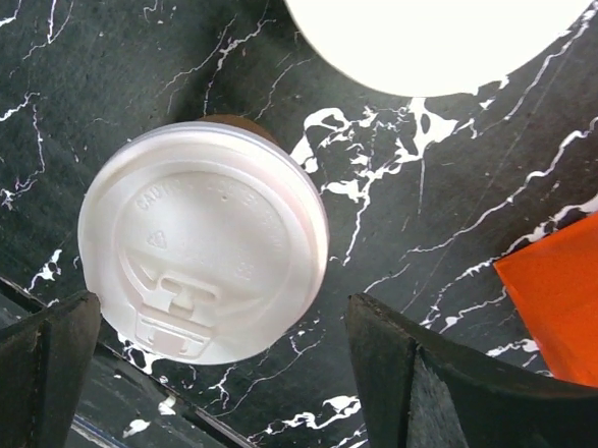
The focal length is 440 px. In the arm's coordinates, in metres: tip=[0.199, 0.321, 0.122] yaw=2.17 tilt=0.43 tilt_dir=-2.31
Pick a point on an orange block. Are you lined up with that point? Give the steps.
Orange block: pixel (588, 280)
Where the gripper would land: (220, 295)
Error right in the picture ≈ 0.166 m
Error up in the picture ≈ -0.023 m, after correcting for the viewing angle (in raw pixels, the point is above the landing spot)
Picture right, in the arm's axes = (cos(yaw), sin(yaw)) = (cos(2.17), sin(2.17)) = (-0.564, 0.826)
Picture up, in the arm's axes = (-sin(yaw), cos(yaw)) = (-0.826, -0.564)
Move = error right · picture right + error up · picture up = 0.166 · (-0.564, 0.826) + (-0.023) · (-0.826, -0.564) = (-0.075, 0.150) m
Target = tip + move = (0.199, 0.321) + (-0.075, 0.150) = (0.124, 0.471) m
Distance to move = √((-0.075)² + 0.150²) = 0.168 m
Lined up (within 0.02 m)? 0.168 ≥ 0.02, so no
